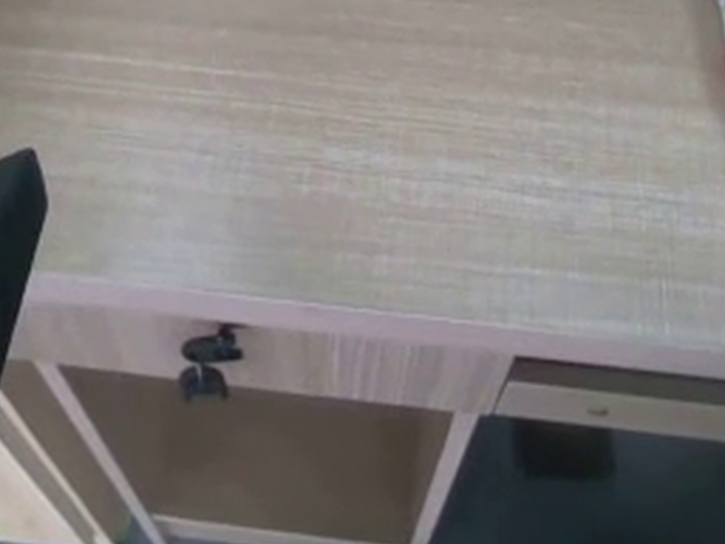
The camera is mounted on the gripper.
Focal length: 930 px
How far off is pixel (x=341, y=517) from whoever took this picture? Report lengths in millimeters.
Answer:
946 mm
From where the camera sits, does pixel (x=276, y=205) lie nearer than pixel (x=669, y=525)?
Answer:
yes
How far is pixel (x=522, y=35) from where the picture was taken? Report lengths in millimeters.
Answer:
497 mm
